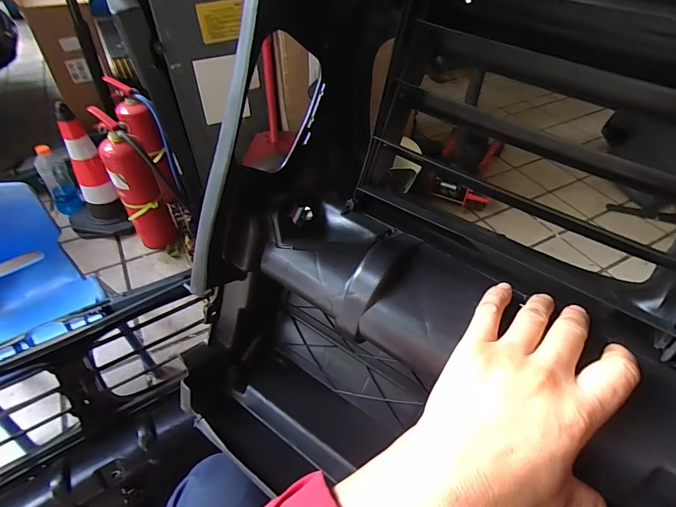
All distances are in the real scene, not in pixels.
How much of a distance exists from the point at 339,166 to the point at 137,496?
2.816 ft

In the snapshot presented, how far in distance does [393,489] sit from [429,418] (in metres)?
0.049

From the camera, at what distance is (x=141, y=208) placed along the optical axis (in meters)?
1.262

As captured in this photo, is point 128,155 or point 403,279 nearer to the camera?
point 403,279

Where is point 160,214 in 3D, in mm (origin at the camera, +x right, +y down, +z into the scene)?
(-645, -141, 1387)

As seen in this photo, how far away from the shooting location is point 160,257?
142.6 cm

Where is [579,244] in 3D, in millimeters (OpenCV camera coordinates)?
(984, -37, 1559)

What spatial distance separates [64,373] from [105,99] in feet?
3.951

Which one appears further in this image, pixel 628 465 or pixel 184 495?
pixel 184 495

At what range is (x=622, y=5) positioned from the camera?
244 millimetres

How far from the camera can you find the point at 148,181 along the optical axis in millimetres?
1322

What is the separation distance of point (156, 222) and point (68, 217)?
42.7 centimetres

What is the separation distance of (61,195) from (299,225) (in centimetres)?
154.6

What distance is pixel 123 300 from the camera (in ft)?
2.583

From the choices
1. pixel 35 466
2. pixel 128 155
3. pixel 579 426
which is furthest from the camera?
pixel 128 155

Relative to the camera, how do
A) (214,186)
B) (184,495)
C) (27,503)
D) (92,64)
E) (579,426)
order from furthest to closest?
(92,64) > (27,503) > (184,495) > (214,186) > (579,426)

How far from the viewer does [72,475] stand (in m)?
0.731

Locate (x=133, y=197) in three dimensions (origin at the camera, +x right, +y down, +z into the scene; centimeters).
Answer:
(-67.3, -18.5, 125.7)

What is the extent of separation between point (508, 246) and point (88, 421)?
0.914 m

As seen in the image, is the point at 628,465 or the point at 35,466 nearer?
the point at 628,465

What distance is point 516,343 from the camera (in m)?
0.264

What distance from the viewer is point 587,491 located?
0.259 m

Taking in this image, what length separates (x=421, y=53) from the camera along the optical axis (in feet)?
1.178
